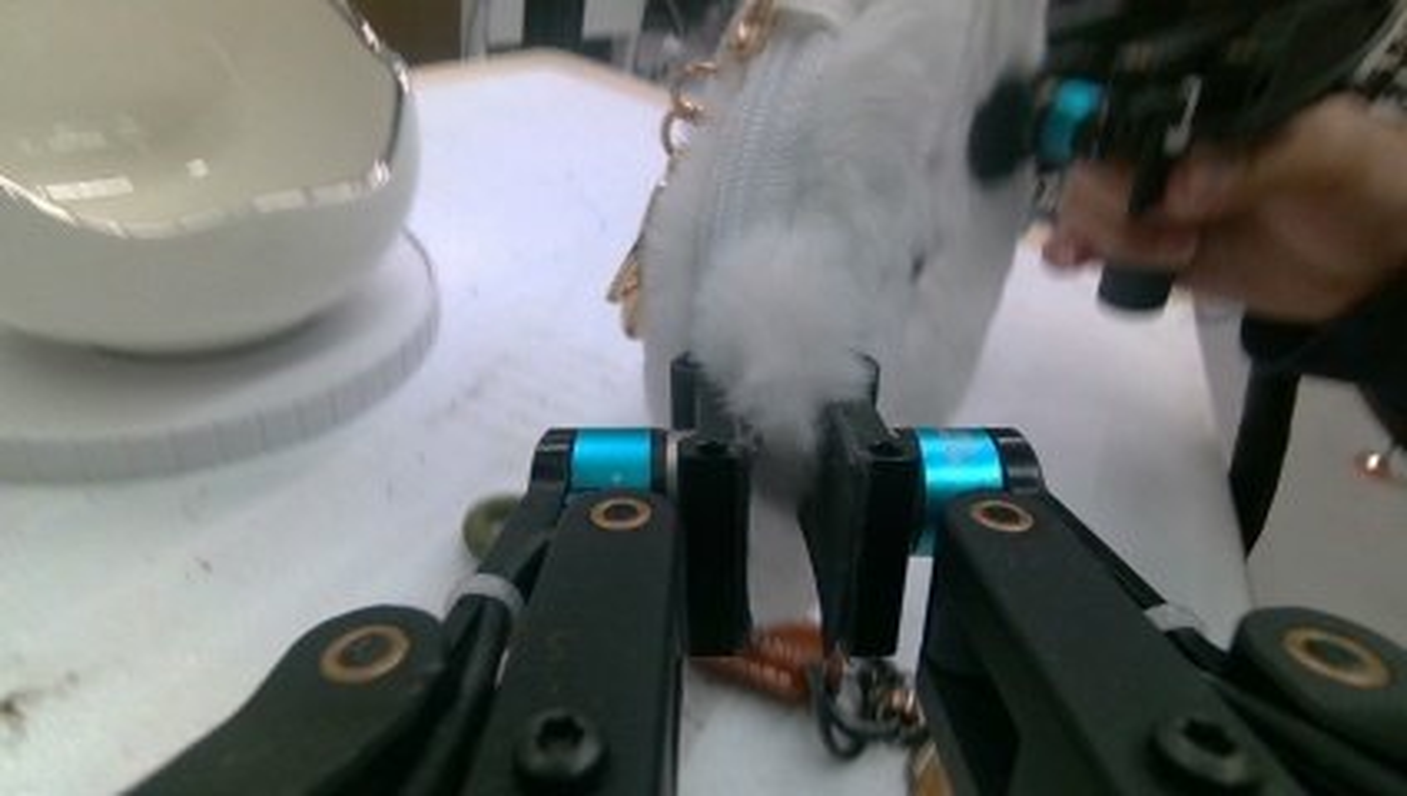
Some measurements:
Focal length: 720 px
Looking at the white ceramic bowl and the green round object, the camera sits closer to the green round object.
